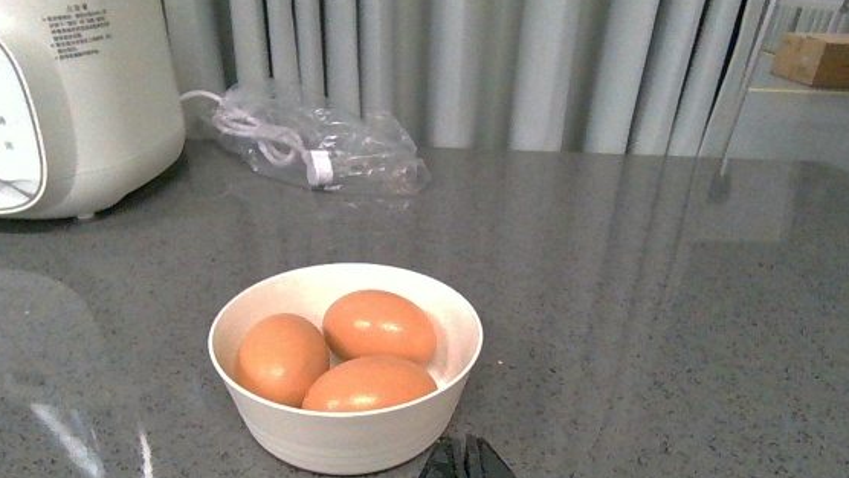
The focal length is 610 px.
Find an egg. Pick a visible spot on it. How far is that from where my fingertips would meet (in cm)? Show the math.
Where the fingertips would meet: pixel (445, 455), depth ≈ 10.0 cm
Egg: pixel (377, 381), depth ≈ 24.0 cm
Ahead = object depth - fingertip depth = 24.0 - 10.0 = 14.0 cm
Right of the fingertips ≈ -1.6 cm
Down from the fingertips ≈ 0.2 cm
Total distance = √(ahead² + right² + down²) = √(14.0² + (-1.6)² + 0.2²) = 14.1 cm
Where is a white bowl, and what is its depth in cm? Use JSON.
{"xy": [364, 442], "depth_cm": 23.1}
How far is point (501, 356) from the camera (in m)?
0.331
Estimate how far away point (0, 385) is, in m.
0.302
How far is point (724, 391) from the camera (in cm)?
30.9
